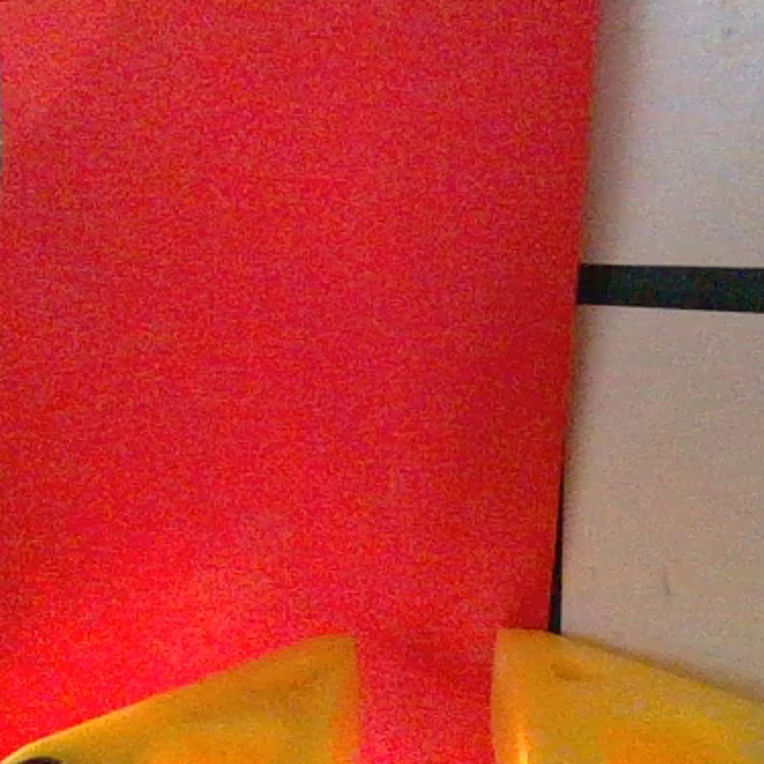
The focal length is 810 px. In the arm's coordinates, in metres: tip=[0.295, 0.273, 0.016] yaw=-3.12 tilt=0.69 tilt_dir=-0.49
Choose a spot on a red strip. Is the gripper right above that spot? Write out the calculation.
Red strip: pixel (249, 414)
Spot straight below the gripper: (429, 672)
Error right in the picture ≈ -0.025 m
Error up in the picture ≈ 0.029 m
Picture right, in the arm's axes = (cos(yaw), sin(yaw)) = (cos(-3.12), sin(-3.12)) = (-1.000, -0.022)
Picture up, in the arm's axes = (-sin(yaw), cos(yaw)) = (0.022, -1.000)
Move = error right * picture right + error up * picture up = -0.025 * (-1.000, -0.022) + 0.029 * (0.022, -1.000) = (0.026, -0.028) m
Goal = tip + move = (0.295, 0.273) + (0.026, -0.028) = (0.321, 0.245) m
Length of the move = sqrt(0.026^2 + (-0.028)^2) = 0.038 m
Lined up (within 0.02 m)? 0.038 >= 0.02, so no
